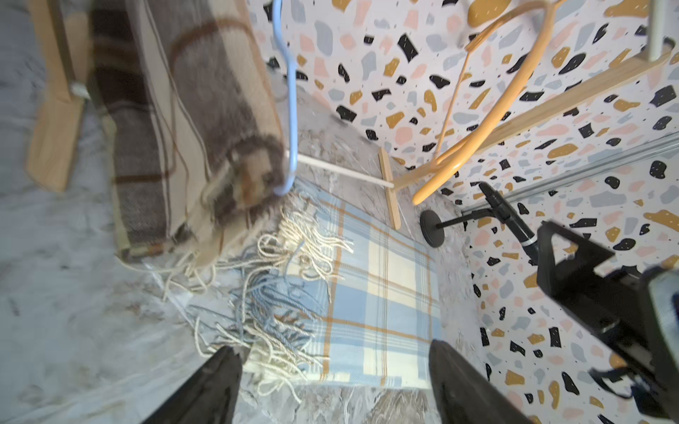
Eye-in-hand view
[request] How far are the gripper fingertips from the brown plaid scarf? Answer in m. Round it.
[reply] Approx. 0.17 metres.
